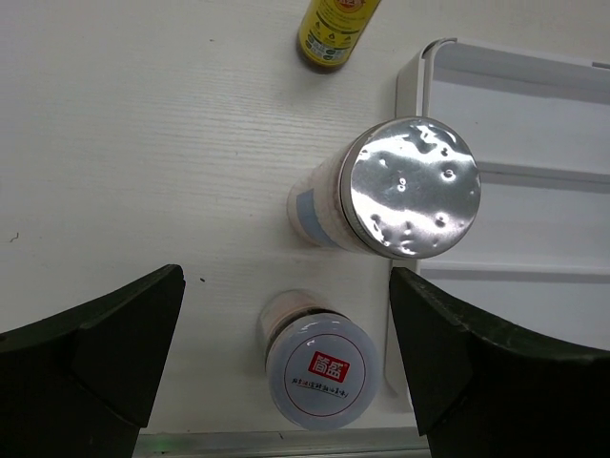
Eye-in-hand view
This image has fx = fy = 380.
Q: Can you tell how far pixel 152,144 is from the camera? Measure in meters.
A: 0.270 m
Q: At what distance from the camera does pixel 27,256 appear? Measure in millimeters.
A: 256 mm
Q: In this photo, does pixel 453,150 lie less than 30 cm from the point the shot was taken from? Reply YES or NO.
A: YES
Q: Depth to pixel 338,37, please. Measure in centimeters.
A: 24.0 cm
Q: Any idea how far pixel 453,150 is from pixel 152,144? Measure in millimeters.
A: 209 mm
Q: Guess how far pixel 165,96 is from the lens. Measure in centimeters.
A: 27.1 cm
